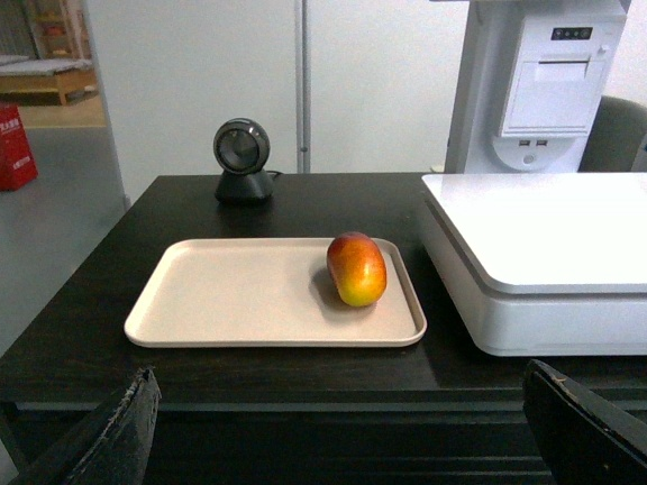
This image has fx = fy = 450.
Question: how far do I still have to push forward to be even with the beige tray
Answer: 14.5 inches.

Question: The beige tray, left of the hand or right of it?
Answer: Left.

